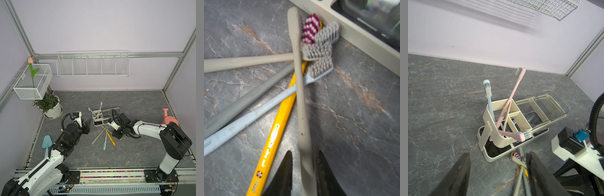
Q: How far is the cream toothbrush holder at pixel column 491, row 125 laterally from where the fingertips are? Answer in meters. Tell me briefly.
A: About 0.010 m left.
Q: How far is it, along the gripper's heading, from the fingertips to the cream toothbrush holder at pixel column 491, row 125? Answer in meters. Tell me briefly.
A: Around 0.102 m to go.
